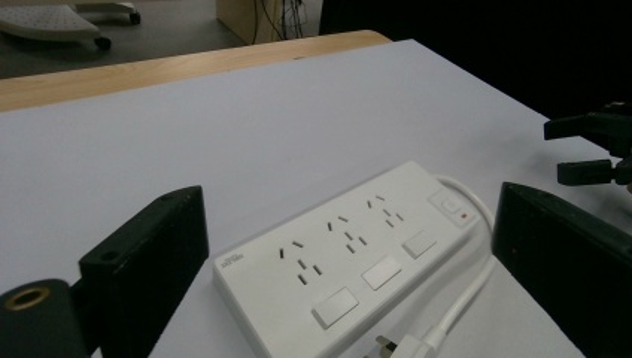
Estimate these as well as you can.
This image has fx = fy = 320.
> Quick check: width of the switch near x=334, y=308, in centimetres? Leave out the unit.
1.4
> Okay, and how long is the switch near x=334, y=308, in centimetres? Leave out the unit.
2.7
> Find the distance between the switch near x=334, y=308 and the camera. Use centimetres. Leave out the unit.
20.0
